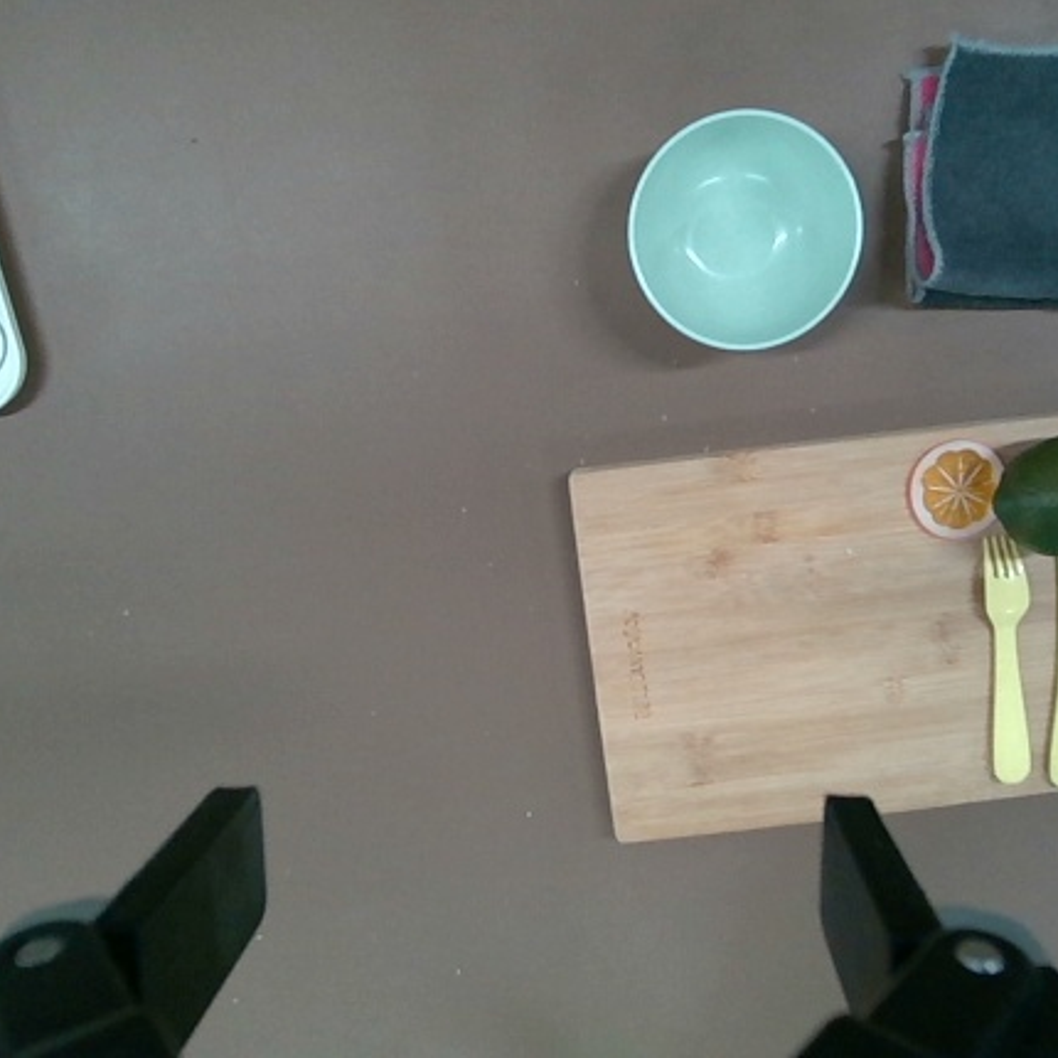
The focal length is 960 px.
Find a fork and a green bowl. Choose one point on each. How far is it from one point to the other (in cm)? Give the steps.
Fork: pixel (1005, 564), depth ≈ 55.3 cm
Green bowl: pixel (746, 220), depth ≈ 52.2 cm
Difference across the image ≈ 24.7 cm
Depth difference = 55.3 - 52.2 = 3.1 cm
Total distance = √(difference across the image² + depth difference²) = √(24.7² + 3.1²) = 24.9 cm
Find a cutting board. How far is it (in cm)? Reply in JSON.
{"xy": [791, 640], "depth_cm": 56.9}
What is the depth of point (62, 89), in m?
0.519
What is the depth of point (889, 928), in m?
0.113
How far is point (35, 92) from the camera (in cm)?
51.9
